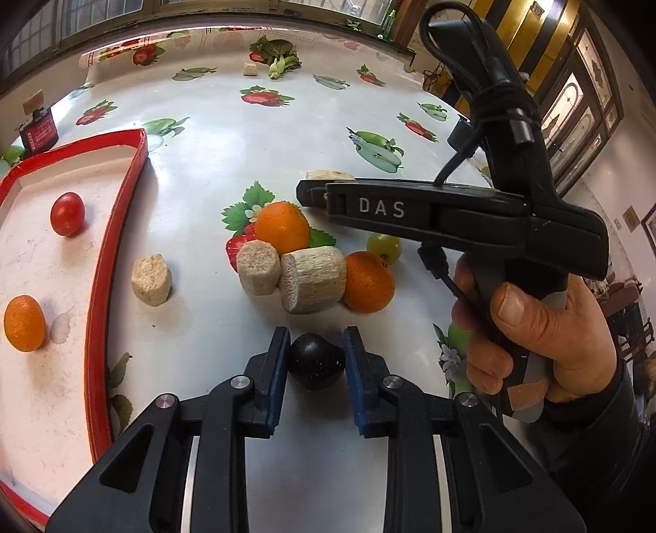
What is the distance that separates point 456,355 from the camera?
15.5 cm

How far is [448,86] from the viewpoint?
103.1cm

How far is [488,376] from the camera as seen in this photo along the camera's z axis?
0.111 meters

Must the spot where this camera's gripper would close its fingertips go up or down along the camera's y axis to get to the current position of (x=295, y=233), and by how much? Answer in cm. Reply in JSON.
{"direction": "up", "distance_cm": 5.5}

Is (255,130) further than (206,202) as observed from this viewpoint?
Yes

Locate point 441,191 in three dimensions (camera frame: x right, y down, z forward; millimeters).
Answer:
(42, -26, 74)

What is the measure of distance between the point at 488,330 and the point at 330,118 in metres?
0.302

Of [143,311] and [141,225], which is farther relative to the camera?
[141,225]

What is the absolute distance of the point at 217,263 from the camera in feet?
0.483

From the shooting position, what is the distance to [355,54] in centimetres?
45.2

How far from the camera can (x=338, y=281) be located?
12.5 centimetres

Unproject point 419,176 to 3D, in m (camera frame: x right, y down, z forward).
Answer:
(0.124, -0.111, 0.268)

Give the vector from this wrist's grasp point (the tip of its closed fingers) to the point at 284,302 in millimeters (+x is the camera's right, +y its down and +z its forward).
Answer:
(-17, -17, 6)

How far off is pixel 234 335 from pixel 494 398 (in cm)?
16.9

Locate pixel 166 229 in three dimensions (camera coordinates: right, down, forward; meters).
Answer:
(-0.101, -0.027, 0.149)

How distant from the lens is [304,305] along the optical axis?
0.128 m

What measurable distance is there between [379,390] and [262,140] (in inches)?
9.38

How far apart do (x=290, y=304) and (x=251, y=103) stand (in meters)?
0.284

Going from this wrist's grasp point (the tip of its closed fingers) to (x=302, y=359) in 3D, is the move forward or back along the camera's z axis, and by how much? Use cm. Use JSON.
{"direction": "back", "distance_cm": 2.4}

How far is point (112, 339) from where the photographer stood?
4.10 inches

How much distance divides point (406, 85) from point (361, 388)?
0.758m

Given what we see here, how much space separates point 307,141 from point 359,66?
1.515 feet

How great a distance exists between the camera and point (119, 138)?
153 millimetres

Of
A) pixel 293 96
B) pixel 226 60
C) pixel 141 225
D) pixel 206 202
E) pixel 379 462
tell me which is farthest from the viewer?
pixel 226 60

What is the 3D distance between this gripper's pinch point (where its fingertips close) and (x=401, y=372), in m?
0.061

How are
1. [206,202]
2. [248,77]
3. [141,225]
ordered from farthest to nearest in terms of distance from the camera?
[248,77]
[206,202]
[141,225]

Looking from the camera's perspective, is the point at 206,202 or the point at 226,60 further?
the point at 226,60
